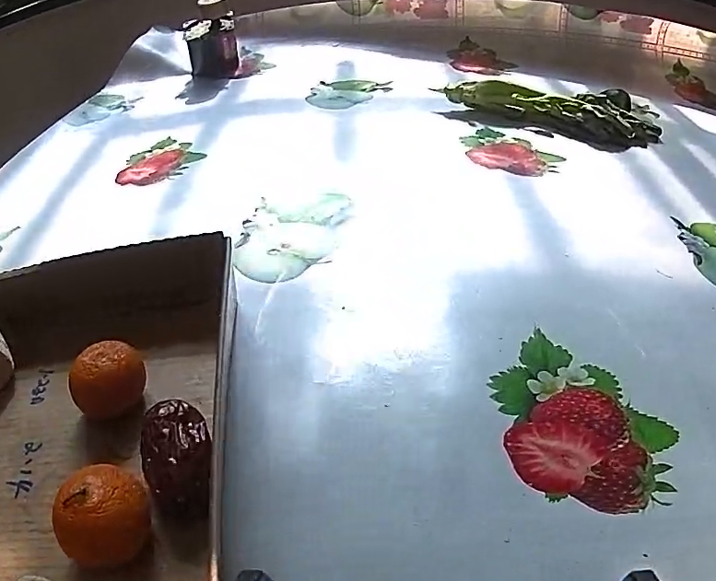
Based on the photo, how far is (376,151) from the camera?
40.9cm

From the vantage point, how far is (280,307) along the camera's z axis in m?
0.273

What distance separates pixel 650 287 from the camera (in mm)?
276

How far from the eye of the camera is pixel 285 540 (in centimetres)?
17.7

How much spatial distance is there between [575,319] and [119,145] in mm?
416

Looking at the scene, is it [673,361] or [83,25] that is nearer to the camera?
[673,361]

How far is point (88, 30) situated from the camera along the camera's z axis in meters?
1.199

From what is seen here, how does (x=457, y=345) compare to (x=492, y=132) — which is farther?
(x=492, y=132)

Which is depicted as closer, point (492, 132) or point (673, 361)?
point (673, 361)

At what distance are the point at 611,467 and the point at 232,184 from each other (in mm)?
297

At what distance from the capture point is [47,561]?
0.551 feet

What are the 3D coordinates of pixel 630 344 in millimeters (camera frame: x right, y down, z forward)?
(127, 22, 243)

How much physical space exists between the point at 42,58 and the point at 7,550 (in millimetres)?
1460

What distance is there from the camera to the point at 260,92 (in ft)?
1.788

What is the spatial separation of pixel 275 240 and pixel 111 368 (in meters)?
0.134

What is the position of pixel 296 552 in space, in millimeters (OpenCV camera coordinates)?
(-22, 85, 172)

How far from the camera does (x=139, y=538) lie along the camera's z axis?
16.2 centimetres

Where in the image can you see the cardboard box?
(216, 358)
